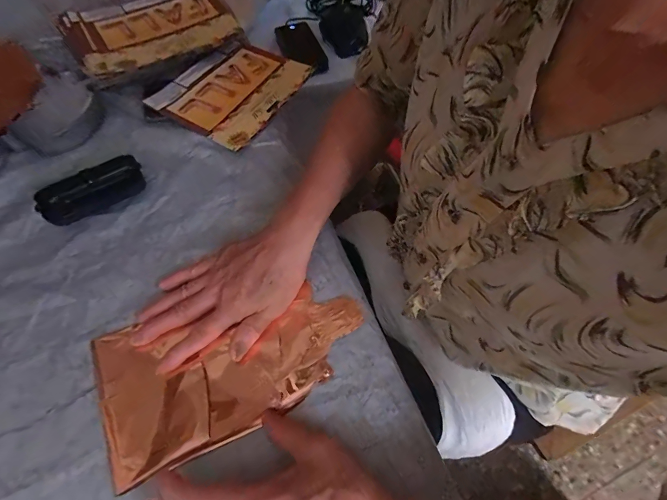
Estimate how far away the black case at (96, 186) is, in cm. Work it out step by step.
Edges: (36, 211), (141, 166)
Physical size ≈ 13.2 cm
Size in pixels = √((141 − 36)² + (211 − 166)²) = 114 px
Focal length ≈ 340 px
Distance = focal length × physical size / size in pixels = 340 × 13.2 / 114 = 39.4 cm
